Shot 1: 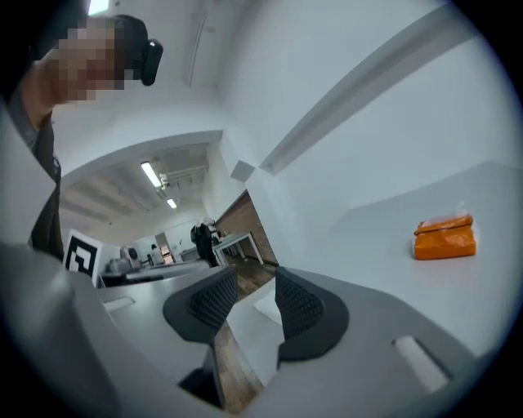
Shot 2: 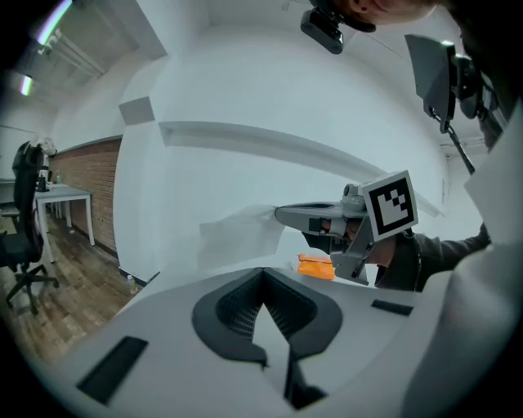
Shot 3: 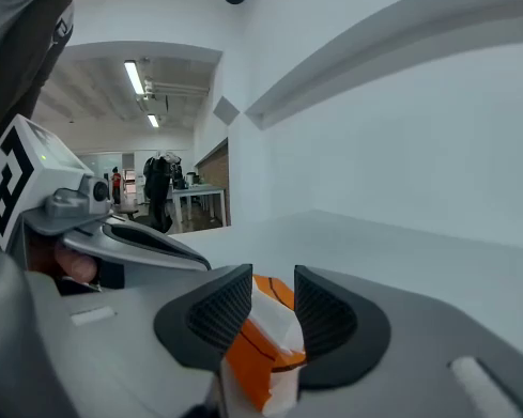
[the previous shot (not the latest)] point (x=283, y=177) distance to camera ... 3 feet
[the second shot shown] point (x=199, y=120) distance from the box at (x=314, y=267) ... 4 feet
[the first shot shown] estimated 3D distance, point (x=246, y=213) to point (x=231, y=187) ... 2 feet
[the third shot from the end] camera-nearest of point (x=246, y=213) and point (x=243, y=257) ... point (x=246, y=213)
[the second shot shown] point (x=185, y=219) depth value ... 3 feet
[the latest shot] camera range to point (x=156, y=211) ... 6 feet
